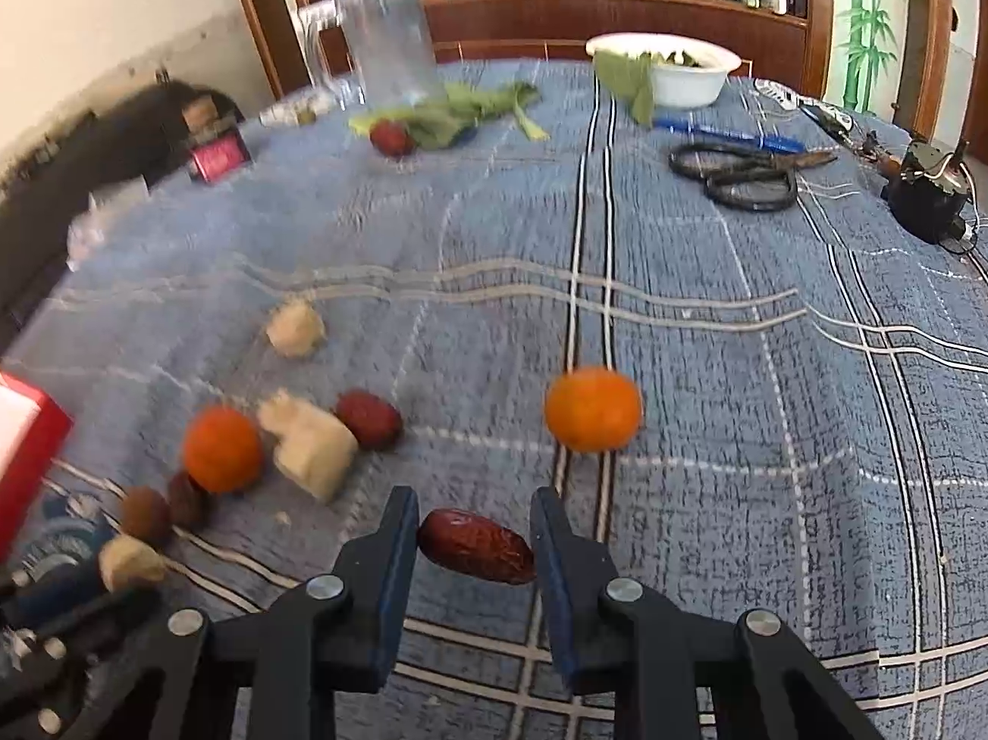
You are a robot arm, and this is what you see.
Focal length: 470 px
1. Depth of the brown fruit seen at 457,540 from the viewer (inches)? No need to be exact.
5in, roughly.
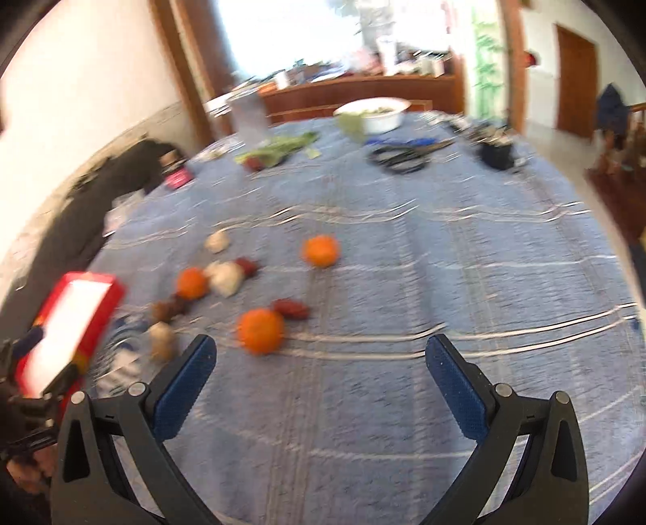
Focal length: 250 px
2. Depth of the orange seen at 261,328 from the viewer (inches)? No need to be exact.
7in, roughly.
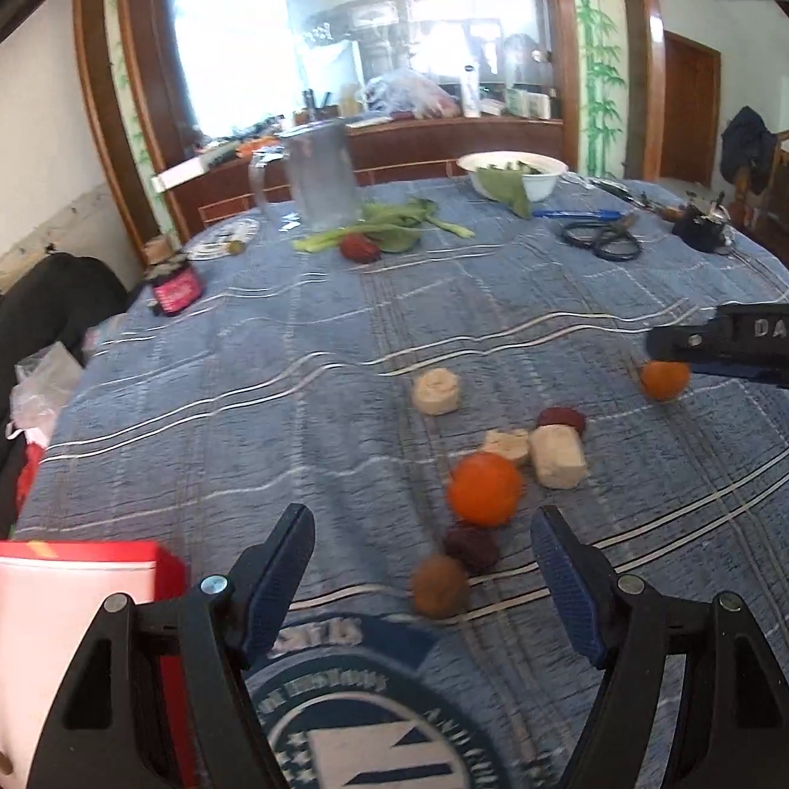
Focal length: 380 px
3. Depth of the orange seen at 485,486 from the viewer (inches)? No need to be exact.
6in, roughly.
